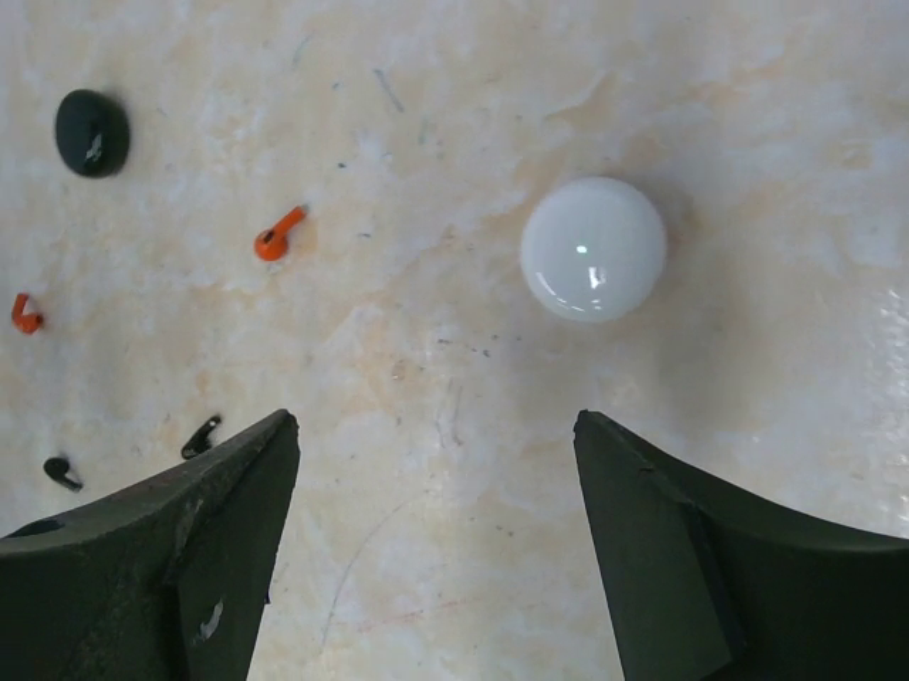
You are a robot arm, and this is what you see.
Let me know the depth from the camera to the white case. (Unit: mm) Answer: 183 millimetres
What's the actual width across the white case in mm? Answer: 49 millimetres
